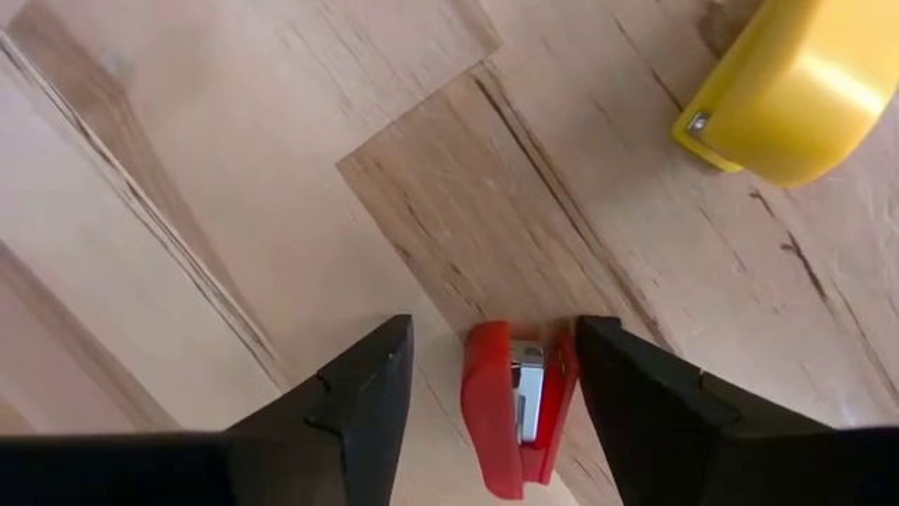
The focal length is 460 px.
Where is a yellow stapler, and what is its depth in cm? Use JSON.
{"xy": [787, 90], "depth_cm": 6.7}
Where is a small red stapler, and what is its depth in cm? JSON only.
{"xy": [519, 405], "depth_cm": 10.1}
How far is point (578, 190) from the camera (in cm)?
9.8
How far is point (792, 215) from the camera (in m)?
0.096
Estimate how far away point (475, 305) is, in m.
0.110
